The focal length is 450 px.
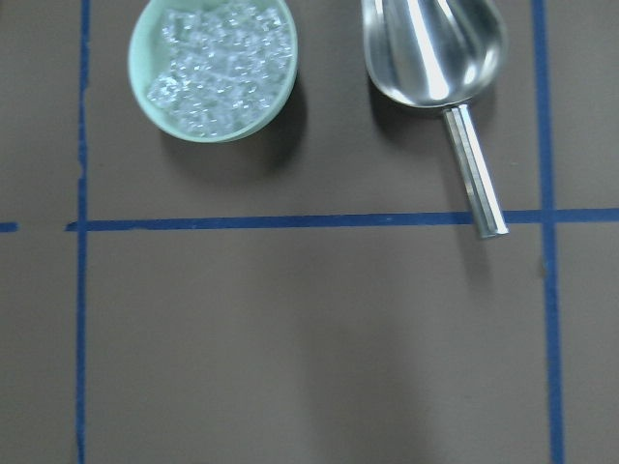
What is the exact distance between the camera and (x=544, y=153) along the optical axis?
1.114ft

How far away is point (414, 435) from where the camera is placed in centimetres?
35.0

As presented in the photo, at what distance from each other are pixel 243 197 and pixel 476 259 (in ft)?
0.648

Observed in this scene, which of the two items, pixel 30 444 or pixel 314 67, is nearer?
pixel 314 67

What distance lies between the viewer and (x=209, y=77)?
0.361m

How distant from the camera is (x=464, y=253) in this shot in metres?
0.348

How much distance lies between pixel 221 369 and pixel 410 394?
0.158m

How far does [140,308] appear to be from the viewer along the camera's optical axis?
40.2cm

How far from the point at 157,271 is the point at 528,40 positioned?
362 mm

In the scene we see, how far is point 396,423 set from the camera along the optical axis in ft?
1.159

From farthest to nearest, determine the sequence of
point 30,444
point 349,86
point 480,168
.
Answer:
point 30,444 → point 349,86 → point 480,168

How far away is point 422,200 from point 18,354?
1.315ft

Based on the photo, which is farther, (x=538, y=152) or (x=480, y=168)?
(x=538, y=152)

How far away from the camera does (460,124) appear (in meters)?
0.308

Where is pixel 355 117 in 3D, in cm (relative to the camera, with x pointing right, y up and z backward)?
(3.7, 9.4, -37.0)

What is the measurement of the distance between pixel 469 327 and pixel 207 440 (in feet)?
0.785

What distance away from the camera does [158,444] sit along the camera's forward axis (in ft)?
1.290

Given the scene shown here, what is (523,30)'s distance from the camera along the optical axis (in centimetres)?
34.7

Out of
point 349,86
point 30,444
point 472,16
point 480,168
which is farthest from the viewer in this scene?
point 30,444

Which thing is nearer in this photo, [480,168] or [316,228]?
[480,168]

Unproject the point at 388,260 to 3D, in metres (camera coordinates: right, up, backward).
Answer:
(0.062, -0.024, -0.360)

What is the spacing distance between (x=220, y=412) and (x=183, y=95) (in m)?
0.268

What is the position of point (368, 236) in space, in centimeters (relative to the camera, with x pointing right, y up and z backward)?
(4.7, -0.5, -36.4)
